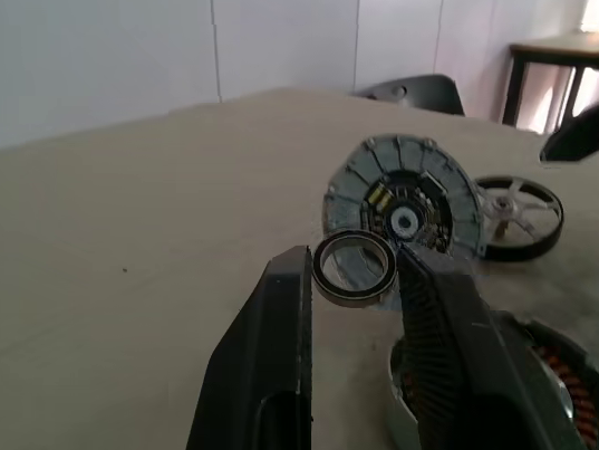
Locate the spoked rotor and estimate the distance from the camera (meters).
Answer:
(522, 214), 0.307 meters

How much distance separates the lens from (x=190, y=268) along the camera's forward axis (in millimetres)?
296

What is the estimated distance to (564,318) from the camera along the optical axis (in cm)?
24.8

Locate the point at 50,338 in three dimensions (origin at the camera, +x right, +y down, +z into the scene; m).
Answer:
(-0.134, 0.061, 0.237)

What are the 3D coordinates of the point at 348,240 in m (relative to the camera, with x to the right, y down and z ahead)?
(0.013, 0.004, 0.118)

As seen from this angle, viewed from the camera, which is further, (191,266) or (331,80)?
(331,80)

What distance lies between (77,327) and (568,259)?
321mm

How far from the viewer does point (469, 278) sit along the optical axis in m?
0.077

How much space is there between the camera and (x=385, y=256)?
0.113 m

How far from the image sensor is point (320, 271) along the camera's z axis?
0.109 m

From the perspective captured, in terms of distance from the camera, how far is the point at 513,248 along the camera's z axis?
29.0cm

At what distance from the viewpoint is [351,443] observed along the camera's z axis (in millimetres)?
180

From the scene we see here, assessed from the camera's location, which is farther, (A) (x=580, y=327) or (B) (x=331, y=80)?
(B) (x=331, y=80)

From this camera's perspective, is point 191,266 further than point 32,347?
Yes

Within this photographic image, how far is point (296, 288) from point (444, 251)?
6.26 inches

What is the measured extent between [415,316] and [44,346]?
222 millimetres

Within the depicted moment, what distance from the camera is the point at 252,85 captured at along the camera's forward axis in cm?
76.9

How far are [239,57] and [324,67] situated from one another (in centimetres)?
21.0

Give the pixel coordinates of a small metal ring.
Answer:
(354, 269)
